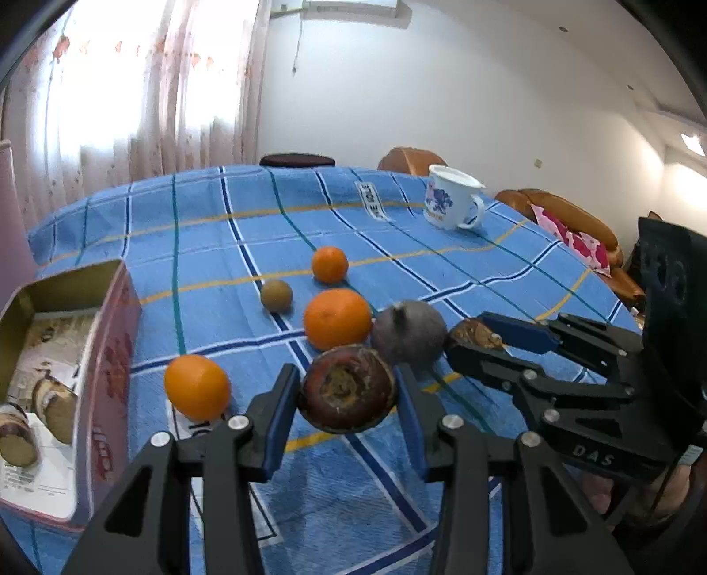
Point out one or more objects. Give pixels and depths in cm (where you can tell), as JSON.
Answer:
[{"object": "dark brown round fruit", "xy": [347, 391], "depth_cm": 10.2}, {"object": "grey-purple fruit", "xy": [408, 331], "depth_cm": 15.7}, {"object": "open pink tin", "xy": [106, 354]}, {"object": "white mug", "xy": [450, 201], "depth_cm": 40.5}, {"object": "small brown fruit", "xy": [276, 295], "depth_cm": 20.2}, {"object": "blue checked cloth", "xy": [199, 230], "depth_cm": 30.6}]

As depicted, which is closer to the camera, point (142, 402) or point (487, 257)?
point (142, 402)

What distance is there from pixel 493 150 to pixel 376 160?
47.22 inches

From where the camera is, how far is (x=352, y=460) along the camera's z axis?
124mm

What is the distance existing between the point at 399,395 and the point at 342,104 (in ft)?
8.484

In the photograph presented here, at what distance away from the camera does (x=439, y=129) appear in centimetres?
201.6

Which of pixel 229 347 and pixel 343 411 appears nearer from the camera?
pixel 343 411

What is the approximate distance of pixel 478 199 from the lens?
1.277 ft

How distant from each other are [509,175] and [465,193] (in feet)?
8.455

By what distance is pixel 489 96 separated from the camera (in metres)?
1.730

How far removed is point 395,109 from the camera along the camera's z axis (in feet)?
6.387

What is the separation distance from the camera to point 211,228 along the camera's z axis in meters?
0.312

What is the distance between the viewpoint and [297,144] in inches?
85.83

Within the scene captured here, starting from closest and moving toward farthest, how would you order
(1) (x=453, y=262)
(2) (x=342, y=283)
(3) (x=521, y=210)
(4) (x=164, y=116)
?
(2) (x=342, y=283), (1) (x=453, y=262), (4) (x=164, y=116), (3) (x=521, y=210)

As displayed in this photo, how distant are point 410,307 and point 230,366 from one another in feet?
0.397

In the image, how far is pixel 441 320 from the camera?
0.550ft

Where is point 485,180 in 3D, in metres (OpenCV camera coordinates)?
(1.400, -1.219, 2.249)

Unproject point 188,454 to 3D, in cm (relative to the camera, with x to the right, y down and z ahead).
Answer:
(-4.8, 4.6, 6.3)
